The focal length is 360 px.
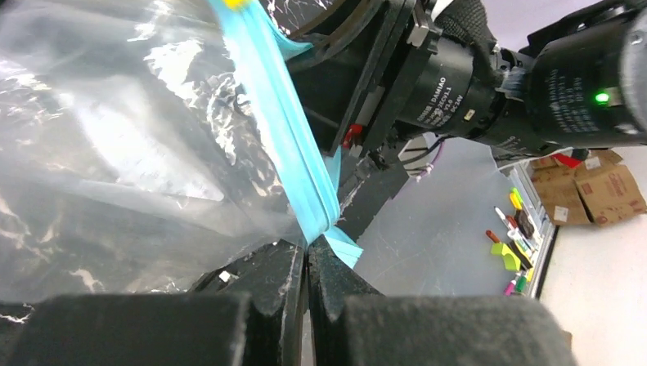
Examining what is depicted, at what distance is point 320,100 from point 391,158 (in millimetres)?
392

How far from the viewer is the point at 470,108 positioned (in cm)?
19.7

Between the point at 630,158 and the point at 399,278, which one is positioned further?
the point at 630,158

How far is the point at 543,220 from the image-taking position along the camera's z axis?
3.062 feet

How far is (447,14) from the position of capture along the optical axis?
173mm

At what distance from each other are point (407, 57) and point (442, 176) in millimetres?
553

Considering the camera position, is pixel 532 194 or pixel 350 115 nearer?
pixel 350 115

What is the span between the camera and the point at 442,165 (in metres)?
0.694

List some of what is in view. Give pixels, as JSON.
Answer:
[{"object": "zipper", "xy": [279, 126]}]

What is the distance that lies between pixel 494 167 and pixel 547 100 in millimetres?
713

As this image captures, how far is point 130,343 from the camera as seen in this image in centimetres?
3.0

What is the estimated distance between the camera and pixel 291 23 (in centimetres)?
50.7

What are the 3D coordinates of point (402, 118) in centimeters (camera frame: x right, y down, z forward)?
(4.6, -3.8, 21.0)

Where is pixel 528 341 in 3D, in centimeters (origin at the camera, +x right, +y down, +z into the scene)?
(1.8, 1.4, 3.1)

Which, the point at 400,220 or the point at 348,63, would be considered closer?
the point at 348,63

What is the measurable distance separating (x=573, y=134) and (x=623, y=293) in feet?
7.880

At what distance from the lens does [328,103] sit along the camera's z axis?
8.12 inches

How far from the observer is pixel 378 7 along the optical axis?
157 mm
